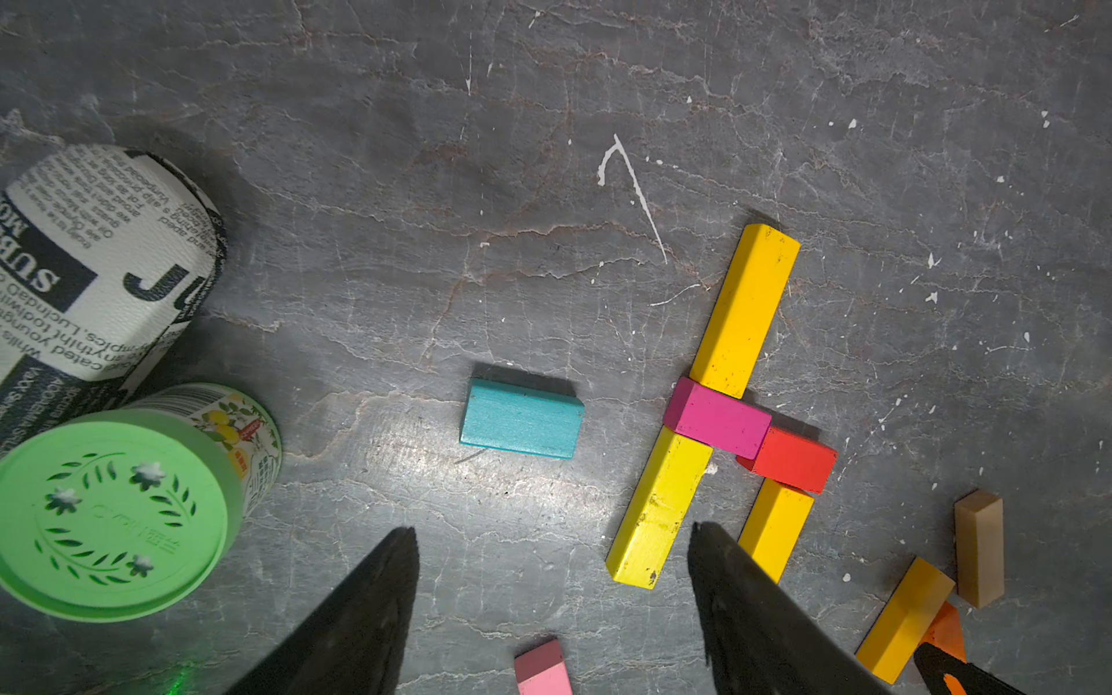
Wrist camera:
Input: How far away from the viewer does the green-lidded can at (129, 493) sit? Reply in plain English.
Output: In camera coordinates, the green-lidded can at (129, 493) has a depth of 13.1 centimetres.
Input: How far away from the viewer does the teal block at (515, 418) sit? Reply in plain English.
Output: In camera coordinates, the teal block at (515, 418) has a depth of 19.6 centimetres.
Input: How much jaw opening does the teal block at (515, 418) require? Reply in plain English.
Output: The span of the teal block at (515, 418) from edge to edge is 3.1 centimetres.
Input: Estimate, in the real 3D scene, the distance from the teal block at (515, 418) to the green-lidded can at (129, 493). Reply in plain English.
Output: The straight-line distance between the teal block at (515, 418) and the green-lidded can at (129, 493) is 14.1 centimetres.
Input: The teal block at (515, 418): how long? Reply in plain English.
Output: The real-world length of the teal block at (515, 418) comes to approximately 6.0 centimetres.
